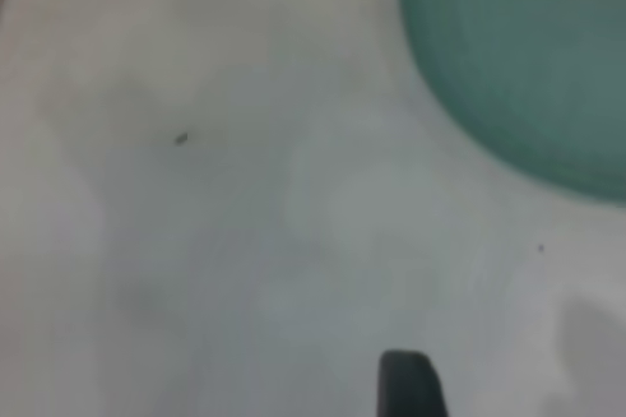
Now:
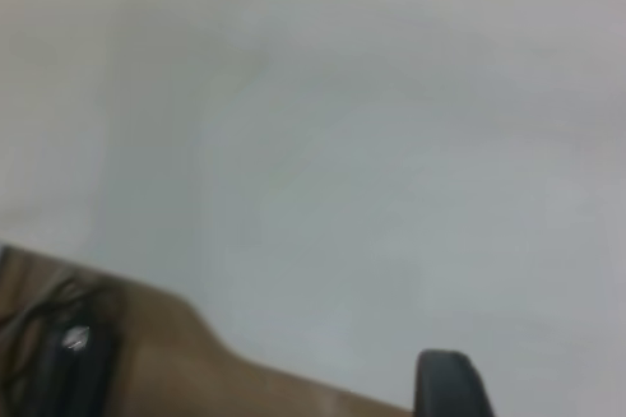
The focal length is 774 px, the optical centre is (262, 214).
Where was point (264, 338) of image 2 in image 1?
out of view
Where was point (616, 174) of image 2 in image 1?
out of view
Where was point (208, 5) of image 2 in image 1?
[196, 254]
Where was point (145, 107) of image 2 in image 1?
[129, 400]
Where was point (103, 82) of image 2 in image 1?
[80, 358]
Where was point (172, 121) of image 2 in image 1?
out of view
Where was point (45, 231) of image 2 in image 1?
out of view
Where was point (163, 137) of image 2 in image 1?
out of view
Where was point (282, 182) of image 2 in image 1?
out of view
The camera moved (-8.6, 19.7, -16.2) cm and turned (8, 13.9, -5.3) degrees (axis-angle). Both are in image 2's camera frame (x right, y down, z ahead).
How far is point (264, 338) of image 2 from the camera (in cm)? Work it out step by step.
In image 1: out of view, so can't triangulate
Estimated depth ≈ 44.2 cm
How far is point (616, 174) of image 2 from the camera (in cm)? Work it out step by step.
In image 1: out of view, so can't triangulate
Estimated depth ≈ 42.8 cm
